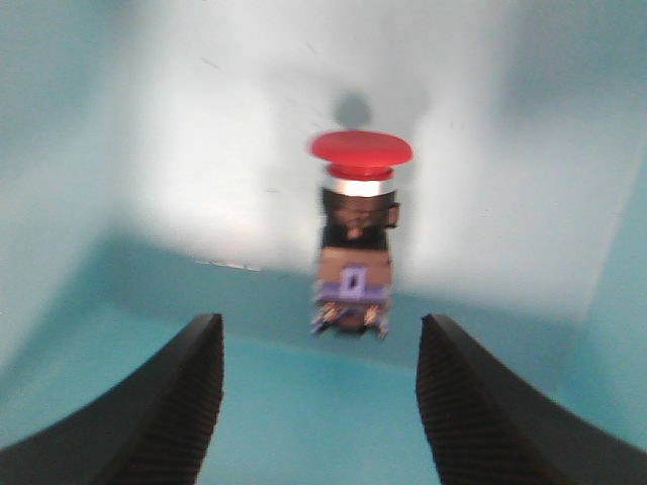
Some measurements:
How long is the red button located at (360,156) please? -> 3.5 centimetres.
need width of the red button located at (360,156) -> roughly 1.8 centimetres
